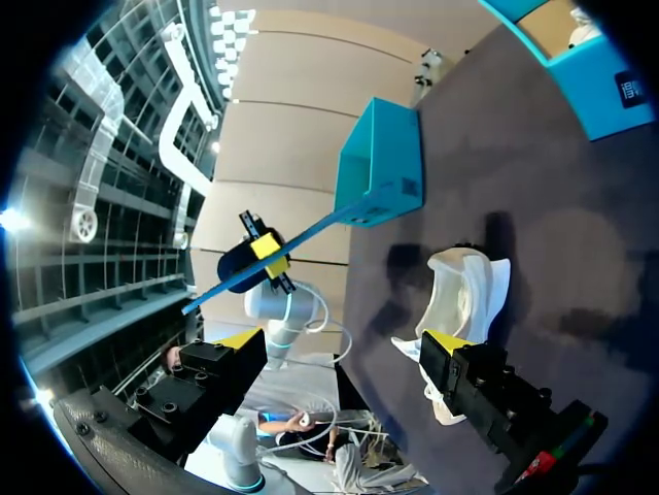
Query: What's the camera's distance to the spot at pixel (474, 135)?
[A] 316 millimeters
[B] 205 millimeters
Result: A
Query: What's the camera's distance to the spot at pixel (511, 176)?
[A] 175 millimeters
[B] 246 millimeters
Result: B
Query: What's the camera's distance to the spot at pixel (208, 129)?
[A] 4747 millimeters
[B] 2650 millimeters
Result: A
